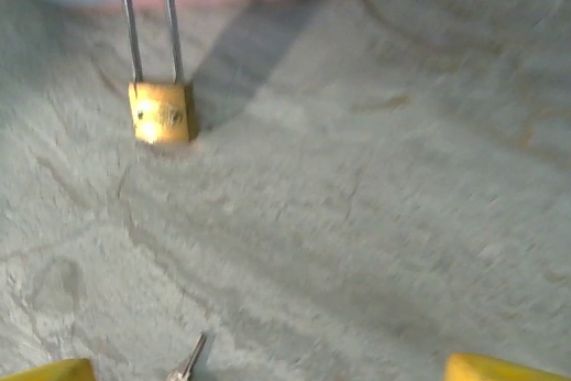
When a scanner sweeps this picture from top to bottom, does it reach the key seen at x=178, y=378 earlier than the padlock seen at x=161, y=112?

no

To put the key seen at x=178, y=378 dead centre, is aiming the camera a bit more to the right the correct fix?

no

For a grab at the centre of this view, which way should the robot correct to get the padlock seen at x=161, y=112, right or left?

left

